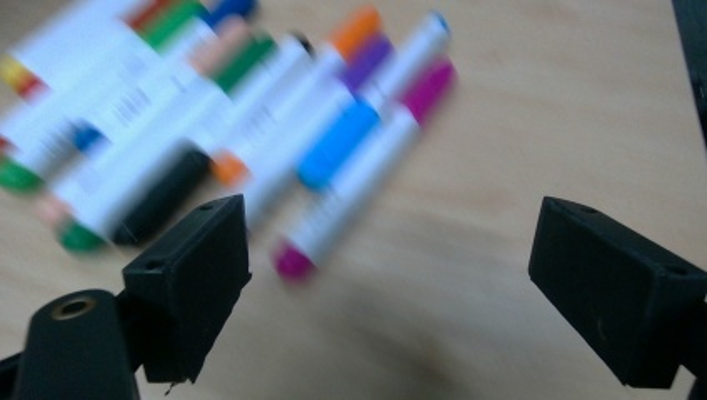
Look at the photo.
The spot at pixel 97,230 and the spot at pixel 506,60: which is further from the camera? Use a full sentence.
Of the pair the spot at pixel 97,230 and the spot at pixel 506,60, the one farther out is the spot at pixel 506,60.
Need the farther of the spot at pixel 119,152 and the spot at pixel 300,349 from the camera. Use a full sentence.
Between the spot at pixel 119,152 and the spot at pixel 300,349, the object deeper in the scene is the spot at pixel 119,152.
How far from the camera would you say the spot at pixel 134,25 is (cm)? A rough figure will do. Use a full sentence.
The spot at pixel 134,25 has a depth from the camera of 19 cm.
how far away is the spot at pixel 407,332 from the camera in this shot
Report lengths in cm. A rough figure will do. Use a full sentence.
The distance from the camera to the spot at pixel 407,332 is 13 cm.
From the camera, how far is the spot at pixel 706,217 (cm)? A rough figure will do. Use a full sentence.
The picture puts the spot at pixel 706,217 at a depth of 16 cm.
